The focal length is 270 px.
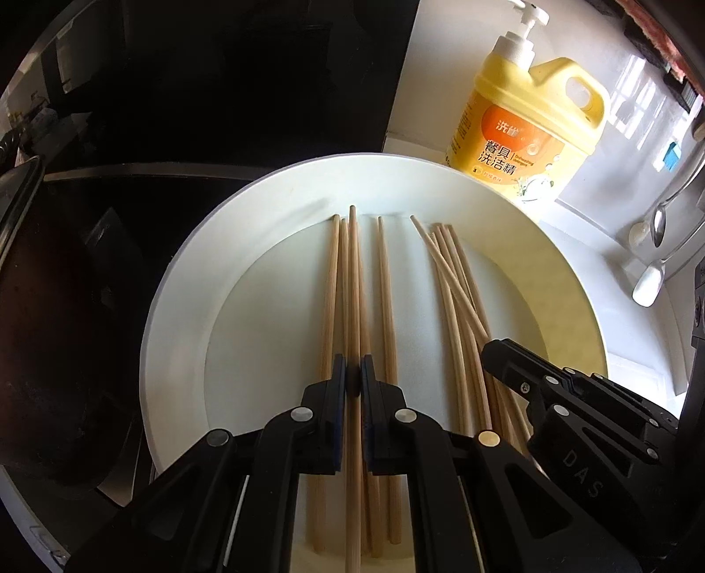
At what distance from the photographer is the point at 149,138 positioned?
0.223 metres

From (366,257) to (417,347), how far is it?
0.076 m

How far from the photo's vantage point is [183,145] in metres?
0.237

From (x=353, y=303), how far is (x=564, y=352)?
0.179 meters

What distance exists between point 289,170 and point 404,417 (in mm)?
156

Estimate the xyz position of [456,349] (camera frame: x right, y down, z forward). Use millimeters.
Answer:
(70, 37, 172)

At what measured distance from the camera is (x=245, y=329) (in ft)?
0.533

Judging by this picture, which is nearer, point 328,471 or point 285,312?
point 328,471

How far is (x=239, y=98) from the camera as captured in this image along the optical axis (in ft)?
0.620

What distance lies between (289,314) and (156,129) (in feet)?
0.950

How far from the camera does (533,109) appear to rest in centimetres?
14.2

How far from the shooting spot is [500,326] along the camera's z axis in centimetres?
19.1

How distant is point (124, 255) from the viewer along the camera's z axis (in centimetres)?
16.0

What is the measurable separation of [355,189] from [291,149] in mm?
98

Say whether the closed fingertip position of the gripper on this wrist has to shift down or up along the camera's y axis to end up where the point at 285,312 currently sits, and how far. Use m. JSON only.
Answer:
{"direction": "up", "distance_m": 0.023}

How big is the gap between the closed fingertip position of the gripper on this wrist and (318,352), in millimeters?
38

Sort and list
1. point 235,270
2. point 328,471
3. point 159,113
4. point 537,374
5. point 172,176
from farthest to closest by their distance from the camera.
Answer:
point 172,176, point 159,113, point 235,270, point 537,374, point 328,471

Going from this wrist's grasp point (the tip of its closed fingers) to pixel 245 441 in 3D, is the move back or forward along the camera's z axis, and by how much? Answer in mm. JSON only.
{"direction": "back", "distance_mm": 62}

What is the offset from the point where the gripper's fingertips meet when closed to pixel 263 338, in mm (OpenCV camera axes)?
(-55, -7, 31)

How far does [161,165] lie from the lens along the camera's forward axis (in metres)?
0.260

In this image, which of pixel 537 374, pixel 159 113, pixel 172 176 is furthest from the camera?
pixel 172 176

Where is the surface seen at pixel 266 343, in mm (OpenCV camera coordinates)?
(-54, 30, 160)

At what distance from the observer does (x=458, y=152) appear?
0.214 meters

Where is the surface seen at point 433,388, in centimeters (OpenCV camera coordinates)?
(5.2, 6.1, 16.1)

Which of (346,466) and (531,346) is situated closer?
(346,466)

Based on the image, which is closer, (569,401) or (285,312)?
(569,401)

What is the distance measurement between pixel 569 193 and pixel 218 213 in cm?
42.5
